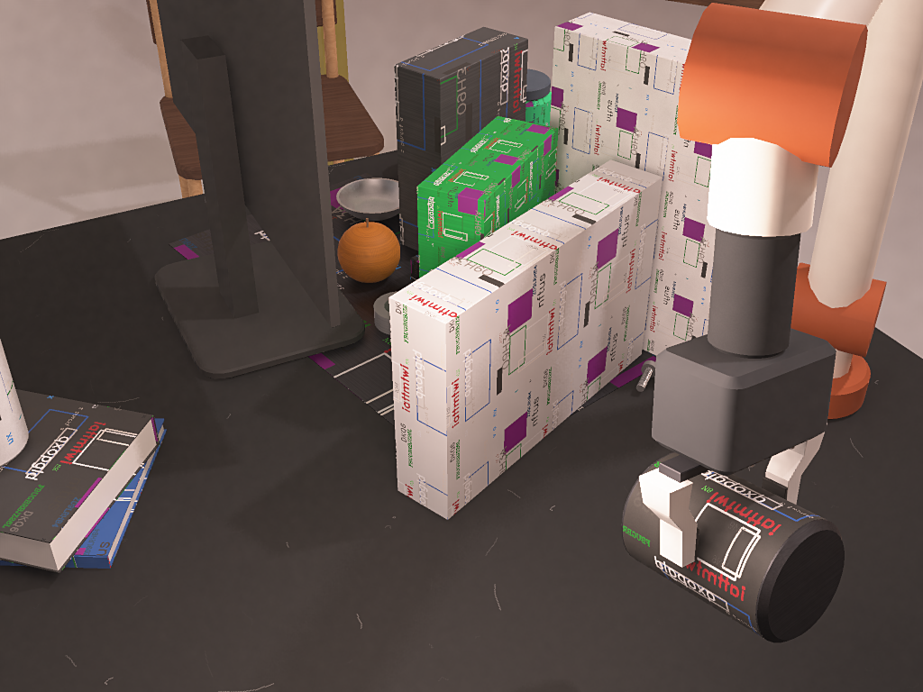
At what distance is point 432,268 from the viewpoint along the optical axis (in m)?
0.922

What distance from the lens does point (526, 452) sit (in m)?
0.942

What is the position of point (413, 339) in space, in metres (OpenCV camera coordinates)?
(-0.035, -0.005, 0.794)

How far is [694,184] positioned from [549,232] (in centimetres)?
15.7

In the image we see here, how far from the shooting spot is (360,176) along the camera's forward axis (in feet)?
4.505

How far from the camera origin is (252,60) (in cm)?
87.2

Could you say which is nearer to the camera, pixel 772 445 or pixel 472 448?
pixel 772 445

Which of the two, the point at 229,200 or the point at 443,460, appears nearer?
the point at 443,460

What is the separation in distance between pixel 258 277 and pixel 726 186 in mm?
708

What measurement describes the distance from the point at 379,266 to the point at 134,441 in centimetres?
34.3

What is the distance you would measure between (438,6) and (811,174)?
13.510ft

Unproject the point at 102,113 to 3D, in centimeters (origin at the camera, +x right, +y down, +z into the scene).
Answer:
(-117.7, -76.1, 355.3)

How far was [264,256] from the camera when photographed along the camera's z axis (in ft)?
3.913

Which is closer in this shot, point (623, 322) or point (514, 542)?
point (514, 542)

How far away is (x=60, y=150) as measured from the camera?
130.95 inches

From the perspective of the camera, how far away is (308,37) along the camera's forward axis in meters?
0.731

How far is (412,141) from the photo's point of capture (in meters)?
1.145
